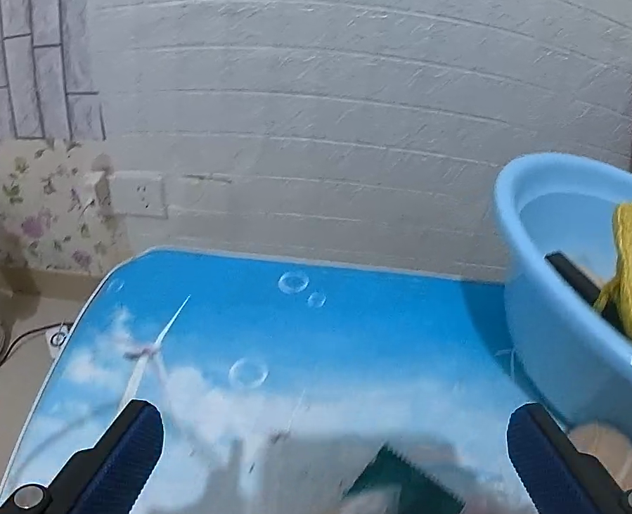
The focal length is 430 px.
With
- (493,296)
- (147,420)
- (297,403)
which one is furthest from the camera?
(493,296)

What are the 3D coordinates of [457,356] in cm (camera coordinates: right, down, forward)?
(8.9, 6.2, 25.8)

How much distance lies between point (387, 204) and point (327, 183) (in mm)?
114

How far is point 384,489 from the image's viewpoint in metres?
0.179

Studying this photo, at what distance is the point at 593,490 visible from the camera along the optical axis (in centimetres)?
6.2

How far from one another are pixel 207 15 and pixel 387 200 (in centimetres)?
43.6

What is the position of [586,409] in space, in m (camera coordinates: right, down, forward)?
(0.147, 0.081, 0.191)

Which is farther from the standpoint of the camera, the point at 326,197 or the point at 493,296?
the point at 326,197

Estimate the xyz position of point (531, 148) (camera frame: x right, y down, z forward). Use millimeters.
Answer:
(365, -190, 657)

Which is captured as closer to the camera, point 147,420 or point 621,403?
point 147,420

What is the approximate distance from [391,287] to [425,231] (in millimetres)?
513

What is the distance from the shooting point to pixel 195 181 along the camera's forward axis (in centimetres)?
75.1

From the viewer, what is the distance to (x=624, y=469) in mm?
149

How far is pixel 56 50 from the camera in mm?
584

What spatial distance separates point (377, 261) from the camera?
2.770 ft

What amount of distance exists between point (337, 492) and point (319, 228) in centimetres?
63.9

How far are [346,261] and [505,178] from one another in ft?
1.999

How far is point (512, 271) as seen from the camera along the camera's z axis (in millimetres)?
248

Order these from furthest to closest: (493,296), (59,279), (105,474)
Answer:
(59,279), (493,296), (105,474)

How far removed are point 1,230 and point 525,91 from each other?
1.145 metres

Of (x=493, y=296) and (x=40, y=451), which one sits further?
(x=493, y=296)

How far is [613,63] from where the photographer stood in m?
0.532

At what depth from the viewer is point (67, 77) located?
0.620m
